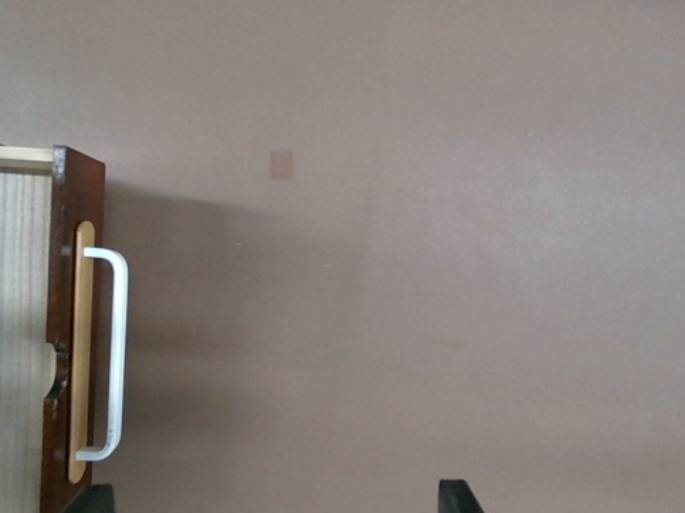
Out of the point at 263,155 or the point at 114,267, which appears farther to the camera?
the point at 263,155

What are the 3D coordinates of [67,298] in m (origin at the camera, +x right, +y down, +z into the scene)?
(-0.204, 0.031, 0.394)

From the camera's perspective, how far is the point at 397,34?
570 mm

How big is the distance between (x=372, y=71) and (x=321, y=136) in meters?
0.083

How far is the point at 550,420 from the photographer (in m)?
0.591

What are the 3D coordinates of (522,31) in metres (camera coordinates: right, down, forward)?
(0.181, -0.226, 0.577)

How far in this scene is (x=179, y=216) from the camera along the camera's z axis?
56.4cm

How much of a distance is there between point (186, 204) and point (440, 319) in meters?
0.290

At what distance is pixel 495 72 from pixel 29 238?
462 millimetres

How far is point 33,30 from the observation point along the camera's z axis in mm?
551

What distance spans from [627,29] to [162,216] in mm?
509

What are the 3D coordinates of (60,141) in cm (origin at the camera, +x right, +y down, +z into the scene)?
(-29.0, -11.9, 55.5)

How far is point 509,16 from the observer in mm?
576

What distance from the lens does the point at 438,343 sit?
58.2cm

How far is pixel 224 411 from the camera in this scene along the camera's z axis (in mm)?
572

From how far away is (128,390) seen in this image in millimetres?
567

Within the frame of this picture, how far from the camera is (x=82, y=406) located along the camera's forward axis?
42.3cm

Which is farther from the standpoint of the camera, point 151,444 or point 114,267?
point 151,444

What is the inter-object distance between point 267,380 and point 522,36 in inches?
17.30

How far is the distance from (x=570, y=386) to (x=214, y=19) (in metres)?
0.531
